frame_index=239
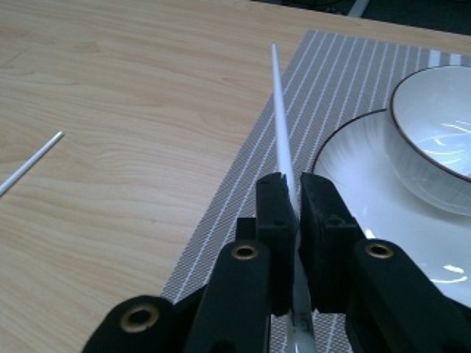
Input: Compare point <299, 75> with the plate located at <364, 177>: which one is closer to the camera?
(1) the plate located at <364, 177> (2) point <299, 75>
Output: (1) the plate located at <364, 177>
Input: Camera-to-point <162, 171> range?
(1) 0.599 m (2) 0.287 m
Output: (2) 0.287 m
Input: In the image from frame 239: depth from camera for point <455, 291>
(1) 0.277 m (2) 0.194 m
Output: (2) 0.194 m
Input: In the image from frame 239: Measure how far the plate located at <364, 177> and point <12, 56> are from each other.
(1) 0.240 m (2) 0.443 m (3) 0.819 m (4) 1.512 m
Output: (2) 0.443 m
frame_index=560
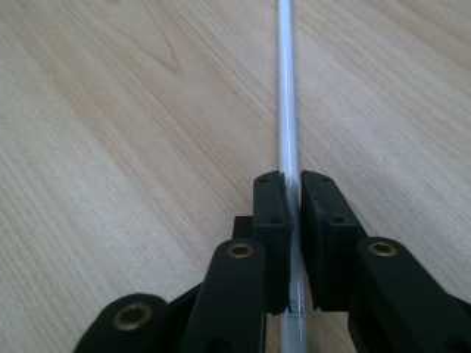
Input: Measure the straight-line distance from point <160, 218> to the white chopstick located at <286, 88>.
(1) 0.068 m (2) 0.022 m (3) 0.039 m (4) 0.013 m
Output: (1) 0.068 m
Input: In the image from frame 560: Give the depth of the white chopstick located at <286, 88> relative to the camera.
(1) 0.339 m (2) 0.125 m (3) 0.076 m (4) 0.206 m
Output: (2) 0.125 m
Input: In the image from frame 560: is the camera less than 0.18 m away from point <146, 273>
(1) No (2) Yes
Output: (2) Yes
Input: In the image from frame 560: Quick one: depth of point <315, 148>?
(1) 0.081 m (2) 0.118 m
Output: (2) 0.118 m
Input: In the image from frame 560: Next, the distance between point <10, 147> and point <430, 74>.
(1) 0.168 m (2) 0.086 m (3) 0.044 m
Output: (1) 0.168 m
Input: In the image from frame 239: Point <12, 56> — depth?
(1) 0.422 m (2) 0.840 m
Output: (1) 0.422 m
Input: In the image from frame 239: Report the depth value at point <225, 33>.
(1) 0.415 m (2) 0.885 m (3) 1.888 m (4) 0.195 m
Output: (1) 0.415 m
